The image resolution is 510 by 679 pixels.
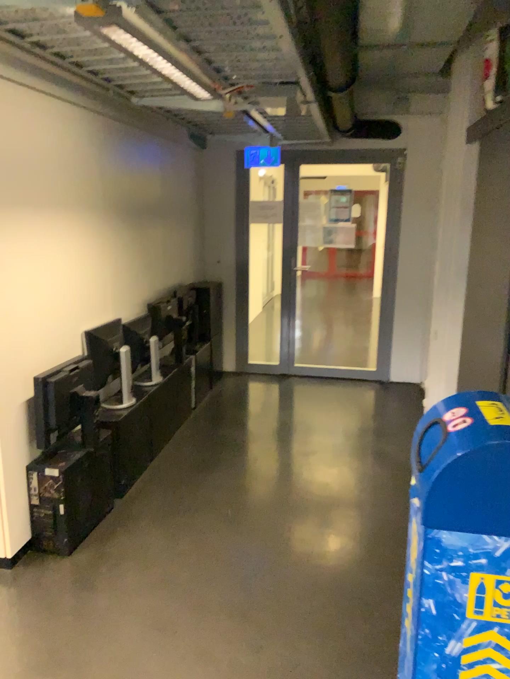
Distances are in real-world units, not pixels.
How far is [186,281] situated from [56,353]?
86.4 inches

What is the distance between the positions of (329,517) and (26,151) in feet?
7.50

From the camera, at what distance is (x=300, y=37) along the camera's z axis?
6.66ft

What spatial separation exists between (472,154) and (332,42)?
1.47 metres

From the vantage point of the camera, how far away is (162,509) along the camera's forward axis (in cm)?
303

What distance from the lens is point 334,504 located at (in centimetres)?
311

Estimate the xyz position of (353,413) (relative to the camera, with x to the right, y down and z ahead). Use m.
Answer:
(0.78, 0.64, 4.47)

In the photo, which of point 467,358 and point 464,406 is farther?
point 467,358

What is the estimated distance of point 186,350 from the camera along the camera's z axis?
4496 mm

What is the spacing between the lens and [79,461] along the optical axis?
2.67 metres

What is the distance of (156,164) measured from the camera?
4047mm

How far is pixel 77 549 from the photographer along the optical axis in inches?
104

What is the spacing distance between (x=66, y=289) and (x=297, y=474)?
1.72m

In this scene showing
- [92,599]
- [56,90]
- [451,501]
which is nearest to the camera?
[451,501]

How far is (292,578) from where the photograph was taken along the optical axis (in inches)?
97.8

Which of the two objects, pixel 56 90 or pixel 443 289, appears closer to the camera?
pixel 56 90

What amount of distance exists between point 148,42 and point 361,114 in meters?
2.82

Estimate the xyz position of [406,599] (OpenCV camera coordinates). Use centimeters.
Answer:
(42, 73, 156)

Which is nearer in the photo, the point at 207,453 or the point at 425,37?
the point at 425,37

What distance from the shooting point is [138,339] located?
3600 mm

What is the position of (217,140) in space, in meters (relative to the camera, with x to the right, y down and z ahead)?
(-0.30, -1.58, 4.68)

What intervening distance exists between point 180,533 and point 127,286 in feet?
5.21

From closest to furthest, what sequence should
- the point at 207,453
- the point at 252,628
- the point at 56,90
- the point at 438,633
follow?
the point at 438,633 → the point at 252,628 → the point at 56,90 → the point at 207,453
